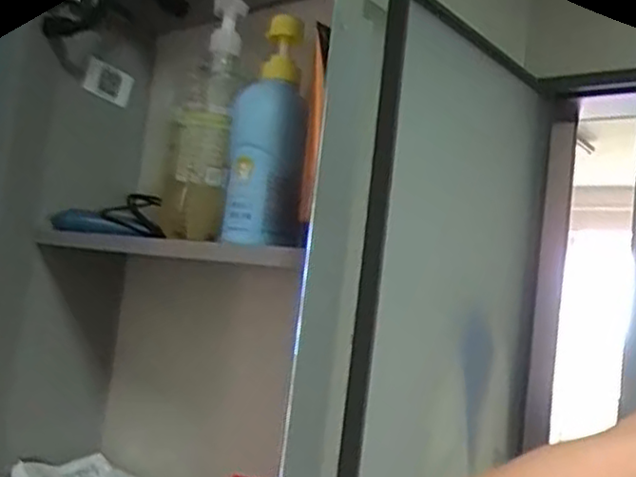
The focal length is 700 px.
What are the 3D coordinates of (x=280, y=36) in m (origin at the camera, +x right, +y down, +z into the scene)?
(-0.036, -0.195, 0.672)

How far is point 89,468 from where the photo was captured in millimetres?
800

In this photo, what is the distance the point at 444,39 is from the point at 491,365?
0.764 metres

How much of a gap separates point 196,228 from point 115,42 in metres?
0.398

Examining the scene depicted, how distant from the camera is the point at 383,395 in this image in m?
1.295

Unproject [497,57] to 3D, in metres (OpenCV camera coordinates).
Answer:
(0.448, -0.452, 1.730)

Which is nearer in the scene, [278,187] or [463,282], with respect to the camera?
[278,187]

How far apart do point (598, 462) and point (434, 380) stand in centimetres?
126.1

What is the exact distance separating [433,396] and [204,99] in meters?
0.957

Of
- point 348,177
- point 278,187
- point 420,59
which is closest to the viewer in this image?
point 278,187

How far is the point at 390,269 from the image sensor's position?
1.297 meters

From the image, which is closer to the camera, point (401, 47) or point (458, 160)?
point (401, 47)

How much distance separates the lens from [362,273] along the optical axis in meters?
1.294

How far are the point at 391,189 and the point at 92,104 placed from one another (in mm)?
539

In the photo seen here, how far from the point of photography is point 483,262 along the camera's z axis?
162.2 centimetres

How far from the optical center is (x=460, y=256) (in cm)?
153.6

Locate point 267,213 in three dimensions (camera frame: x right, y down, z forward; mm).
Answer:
(-47, -23, 647)

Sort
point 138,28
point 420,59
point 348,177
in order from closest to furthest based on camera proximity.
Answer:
point 138,28
point 348,177
point 420,59

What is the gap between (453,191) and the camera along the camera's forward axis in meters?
1.483

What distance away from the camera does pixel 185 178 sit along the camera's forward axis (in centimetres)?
68.3

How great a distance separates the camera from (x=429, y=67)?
1402mm

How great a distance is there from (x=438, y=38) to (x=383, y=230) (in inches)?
18.92

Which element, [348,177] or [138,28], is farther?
[348,177]
